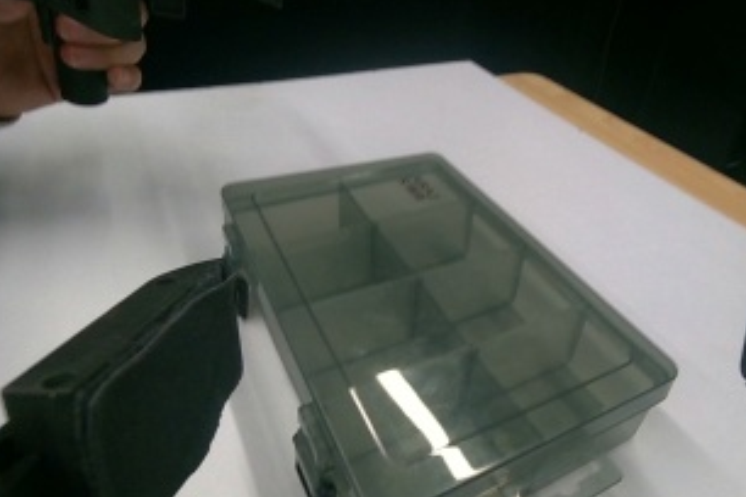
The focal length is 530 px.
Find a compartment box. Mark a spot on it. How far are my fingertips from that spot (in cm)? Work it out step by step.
Where the fingertips would meet: pixel (484, 274), depth ≈ 11.2 cm
Compartment box: pixel (476, 378), depth ≈ 20.1 cm
Ahead = object depth − fingertip depth = 20.1 − 11.2 = 8.9 cm
Right of the fingertips ≈ 0.4 cm
Down from the fingertips ≈ 4.5 cm
Distance = √(ahead² + right² + down²) = √(8.9² + 0.4² + 4.5²) = 10.0 cm
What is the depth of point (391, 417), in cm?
17.9
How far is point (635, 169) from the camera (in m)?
0.45
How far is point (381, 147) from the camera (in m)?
0.44
